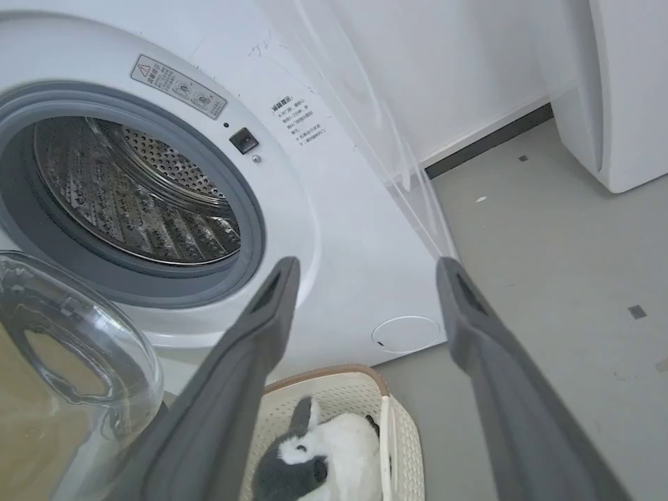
1. How far does the camera sit from the spot at (561, 313)?
52 centimeters.
2. Can you tell how far the spot at (634, 294) is from the camera?
Looks like 47 centimeters.
3. Which is the closer of the two, the spot at (190, 60) or the spot at (300, 243)?
That's the spot at (190, 60).
4. the depth at the spot at (254, 362)?
Looks like 8 centimeters.
5. Give me the depth of the spot at (197, 392).
Close to 7 centimeters.
6. What distance separates the spot at (209, 104) from the camera?
34 centimeters or so.
